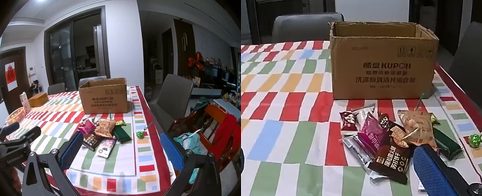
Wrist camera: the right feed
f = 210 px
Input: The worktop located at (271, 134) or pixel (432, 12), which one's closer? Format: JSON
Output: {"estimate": "worktop located at (271, 134)"}
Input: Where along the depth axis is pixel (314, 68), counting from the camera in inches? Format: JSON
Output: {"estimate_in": 24}
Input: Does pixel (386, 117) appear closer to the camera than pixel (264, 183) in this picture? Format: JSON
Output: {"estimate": false}
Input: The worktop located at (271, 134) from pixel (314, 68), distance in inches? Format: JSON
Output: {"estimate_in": 12}
